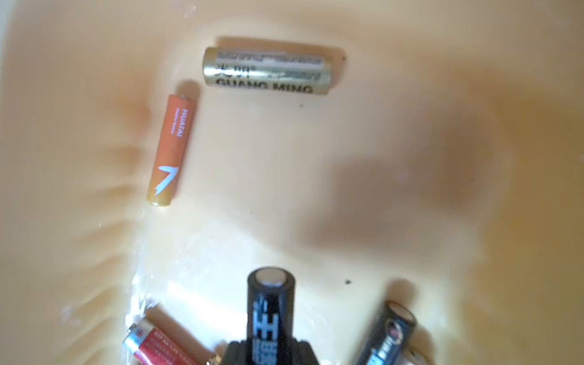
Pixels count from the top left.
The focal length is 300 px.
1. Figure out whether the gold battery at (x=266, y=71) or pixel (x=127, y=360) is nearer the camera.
gold battery at (x=266, y=71)
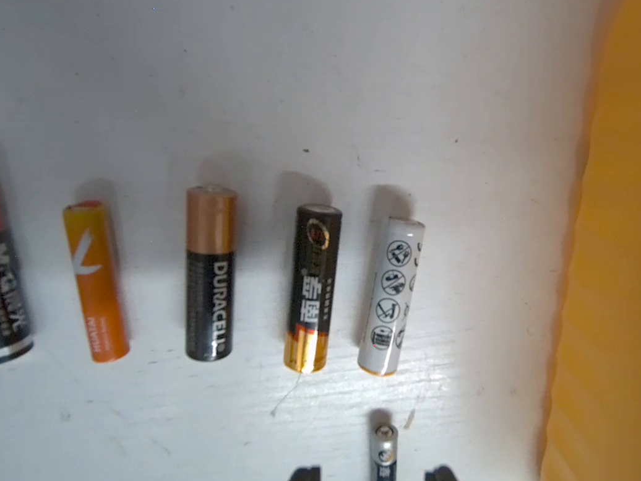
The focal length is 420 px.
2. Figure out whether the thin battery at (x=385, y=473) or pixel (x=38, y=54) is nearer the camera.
pixel (x=38, y=54)
